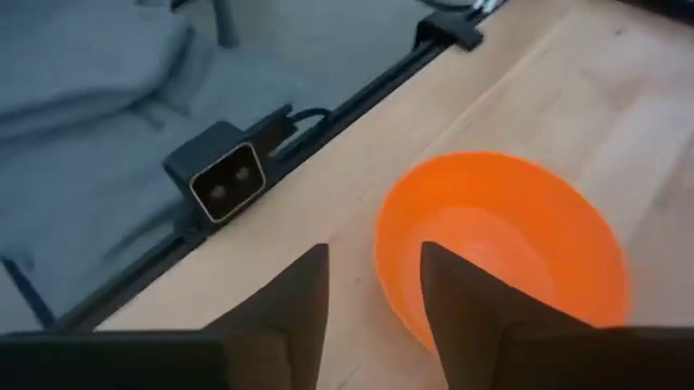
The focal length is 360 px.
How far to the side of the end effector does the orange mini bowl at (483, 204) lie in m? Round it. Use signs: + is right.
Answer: +0.07
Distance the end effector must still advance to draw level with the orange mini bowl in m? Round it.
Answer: 0.11
